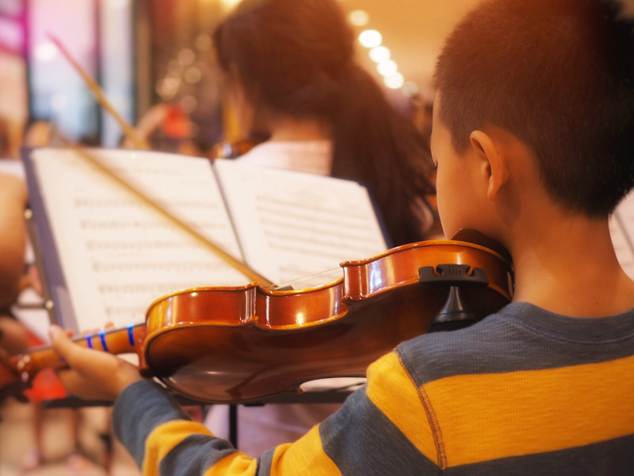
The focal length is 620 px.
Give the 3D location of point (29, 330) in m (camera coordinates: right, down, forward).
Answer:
(-0.52, 0.17, 1.10)

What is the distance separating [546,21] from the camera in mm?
495

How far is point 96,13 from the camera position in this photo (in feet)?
13.2

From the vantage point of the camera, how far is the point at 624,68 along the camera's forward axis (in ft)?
1.67

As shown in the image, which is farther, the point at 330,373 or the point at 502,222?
the point at 330,373

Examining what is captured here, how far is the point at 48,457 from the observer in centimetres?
249

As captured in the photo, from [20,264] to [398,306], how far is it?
592 mm

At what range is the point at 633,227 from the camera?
97 cm

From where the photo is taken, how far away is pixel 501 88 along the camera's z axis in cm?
50

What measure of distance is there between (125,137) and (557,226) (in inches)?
71.9

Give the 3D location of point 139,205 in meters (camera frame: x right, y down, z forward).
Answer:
(-0.25, -0.05, 0.85)

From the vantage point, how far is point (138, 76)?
445cm

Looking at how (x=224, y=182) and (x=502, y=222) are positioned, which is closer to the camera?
(x=502, y=222)

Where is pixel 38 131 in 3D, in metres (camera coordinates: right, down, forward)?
(-1.29, -0.50, 2.82)

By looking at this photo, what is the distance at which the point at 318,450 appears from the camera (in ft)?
1.57

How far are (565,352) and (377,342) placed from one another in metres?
0.20

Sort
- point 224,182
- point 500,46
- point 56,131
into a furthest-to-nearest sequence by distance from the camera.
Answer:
1. point 56,131
2. point 224,182
3. point 500,46

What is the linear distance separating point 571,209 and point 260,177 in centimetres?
48

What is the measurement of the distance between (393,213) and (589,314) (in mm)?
415

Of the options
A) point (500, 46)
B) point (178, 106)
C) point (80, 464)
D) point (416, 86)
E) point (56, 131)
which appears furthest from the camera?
point (178, 106)

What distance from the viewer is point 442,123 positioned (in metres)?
0.54

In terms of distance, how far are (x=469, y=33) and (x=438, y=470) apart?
1.11 feet

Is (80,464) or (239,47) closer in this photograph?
(239,47)
